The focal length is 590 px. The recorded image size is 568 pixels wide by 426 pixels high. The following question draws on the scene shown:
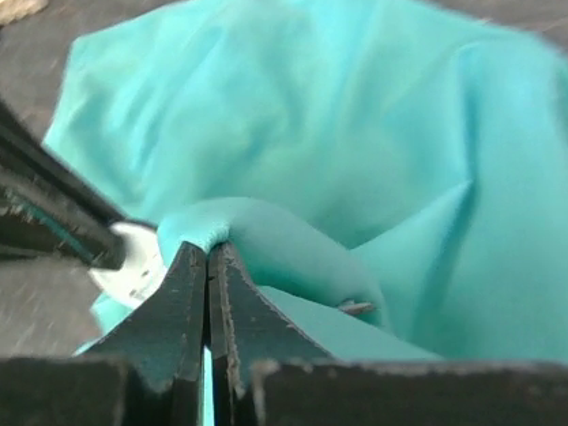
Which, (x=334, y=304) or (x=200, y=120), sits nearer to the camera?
(x=334, y=304)

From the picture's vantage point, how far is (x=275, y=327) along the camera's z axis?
0.09m

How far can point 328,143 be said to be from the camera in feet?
1.08

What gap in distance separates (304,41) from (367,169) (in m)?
0.08

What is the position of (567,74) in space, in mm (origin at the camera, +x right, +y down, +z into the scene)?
(124, -62, 273)

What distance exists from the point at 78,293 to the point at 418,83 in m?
0.25

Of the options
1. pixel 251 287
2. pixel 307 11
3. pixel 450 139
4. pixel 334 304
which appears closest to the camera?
pixel 251 287

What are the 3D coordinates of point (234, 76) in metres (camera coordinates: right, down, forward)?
(-0.029, -0.079, 0.336)

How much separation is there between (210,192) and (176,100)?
0.07 meters

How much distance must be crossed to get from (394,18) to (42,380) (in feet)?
1.08

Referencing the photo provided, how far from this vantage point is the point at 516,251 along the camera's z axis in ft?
0.87

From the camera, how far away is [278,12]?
0.33 m

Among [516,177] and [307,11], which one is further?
[307,11]

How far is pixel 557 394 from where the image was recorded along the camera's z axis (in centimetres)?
3.6

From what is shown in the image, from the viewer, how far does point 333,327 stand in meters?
0.17

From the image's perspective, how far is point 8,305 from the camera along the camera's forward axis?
400 mm

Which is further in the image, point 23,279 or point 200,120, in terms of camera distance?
point 23,279

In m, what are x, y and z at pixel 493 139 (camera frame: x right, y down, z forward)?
(0.095, -0.034, 0.280)

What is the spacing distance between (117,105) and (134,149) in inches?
1.50

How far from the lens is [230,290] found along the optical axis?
0.351 feet

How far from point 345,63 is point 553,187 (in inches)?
5.13

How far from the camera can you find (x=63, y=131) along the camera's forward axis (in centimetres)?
38.5

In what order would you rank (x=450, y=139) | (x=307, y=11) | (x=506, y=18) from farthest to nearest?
(x=307, y=11) > (x=506, y=18) > (x=450, y=139)
